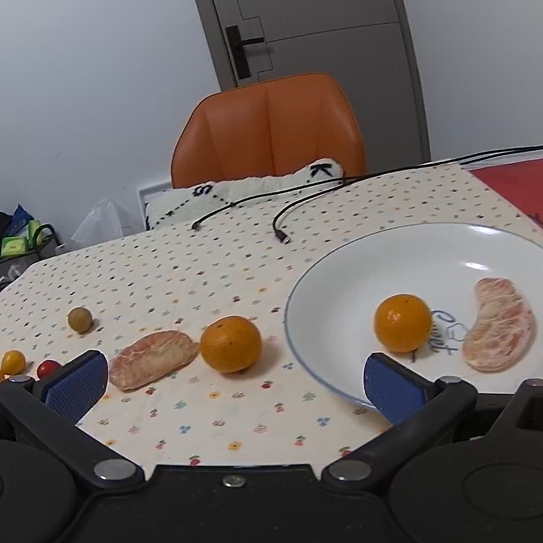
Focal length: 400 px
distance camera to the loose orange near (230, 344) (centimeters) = 26.8
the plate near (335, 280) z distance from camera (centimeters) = 30.6
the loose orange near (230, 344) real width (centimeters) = 4.5
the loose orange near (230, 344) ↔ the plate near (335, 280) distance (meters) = 0.099
